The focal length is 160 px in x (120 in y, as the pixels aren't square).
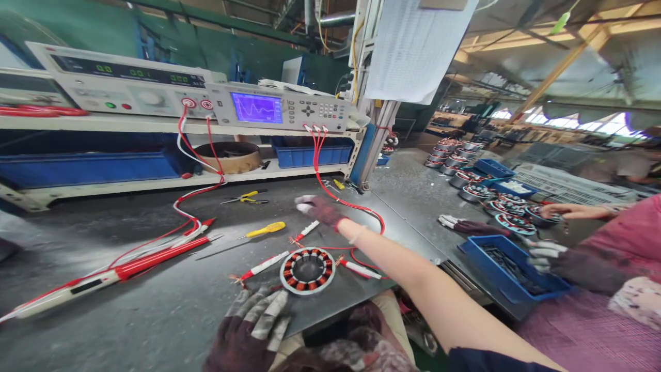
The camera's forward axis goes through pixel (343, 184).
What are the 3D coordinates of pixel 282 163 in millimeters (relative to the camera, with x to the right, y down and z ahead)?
(-258, -120, 685)

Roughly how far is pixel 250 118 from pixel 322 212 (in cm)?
43.5

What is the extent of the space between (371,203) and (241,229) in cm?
47.4

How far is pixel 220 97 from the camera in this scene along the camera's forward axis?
1.391 feet

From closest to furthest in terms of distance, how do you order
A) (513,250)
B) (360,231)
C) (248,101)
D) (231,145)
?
1. (360,231)
2. (248,101)
3. (513,250)
4. (231,145)

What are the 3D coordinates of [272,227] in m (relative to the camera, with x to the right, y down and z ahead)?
(-0.212, 0.172, 0.486)

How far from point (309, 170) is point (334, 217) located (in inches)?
13.68

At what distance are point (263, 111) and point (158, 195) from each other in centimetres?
55.5

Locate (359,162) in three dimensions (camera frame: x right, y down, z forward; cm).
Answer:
(7.4, -13.5, 75.4)

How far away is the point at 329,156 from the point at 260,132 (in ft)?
1.004

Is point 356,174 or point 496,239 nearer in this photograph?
point 496,239

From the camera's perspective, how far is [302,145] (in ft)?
2.558

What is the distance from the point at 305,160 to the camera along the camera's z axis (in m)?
0.706

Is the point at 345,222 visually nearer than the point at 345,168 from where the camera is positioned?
Yes

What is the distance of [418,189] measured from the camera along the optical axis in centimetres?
85.6

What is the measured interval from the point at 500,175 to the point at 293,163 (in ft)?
3.848

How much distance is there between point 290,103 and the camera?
1.573ft

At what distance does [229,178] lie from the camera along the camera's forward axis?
0.602 m

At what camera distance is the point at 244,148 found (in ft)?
2.288

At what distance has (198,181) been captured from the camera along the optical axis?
58.2cm

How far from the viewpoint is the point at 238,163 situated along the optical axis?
1.968 feet

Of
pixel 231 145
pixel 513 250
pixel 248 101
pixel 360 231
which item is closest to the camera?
pixel 360 231

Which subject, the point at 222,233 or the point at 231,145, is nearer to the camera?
the point at 222,233
